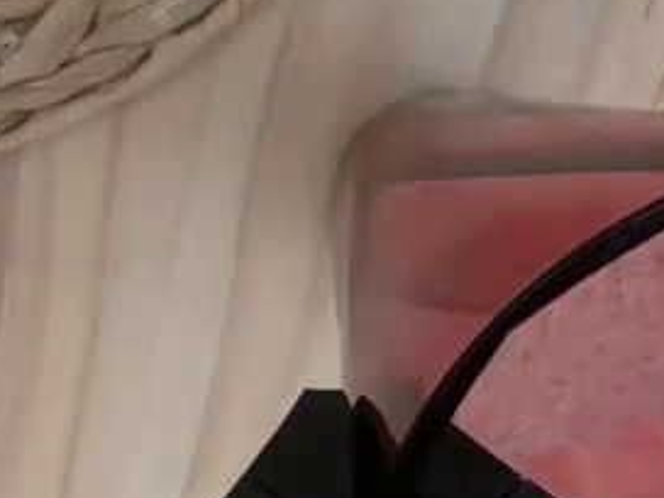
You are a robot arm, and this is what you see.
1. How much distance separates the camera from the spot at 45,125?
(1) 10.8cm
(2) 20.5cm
2
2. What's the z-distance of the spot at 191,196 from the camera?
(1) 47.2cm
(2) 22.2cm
2
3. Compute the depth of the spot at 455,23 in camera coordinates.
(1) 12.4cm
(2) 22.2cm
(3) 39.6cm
2
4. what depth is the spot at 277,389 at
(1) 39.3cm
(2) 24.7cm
2
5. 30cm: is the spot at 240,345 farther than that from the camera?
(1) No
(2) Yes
1
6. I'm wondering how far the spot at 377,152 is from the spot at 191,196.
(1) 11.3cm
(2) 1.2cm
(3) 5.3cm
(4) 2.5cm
3
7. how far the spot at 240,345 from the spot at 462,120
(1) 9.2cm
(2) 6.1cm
1
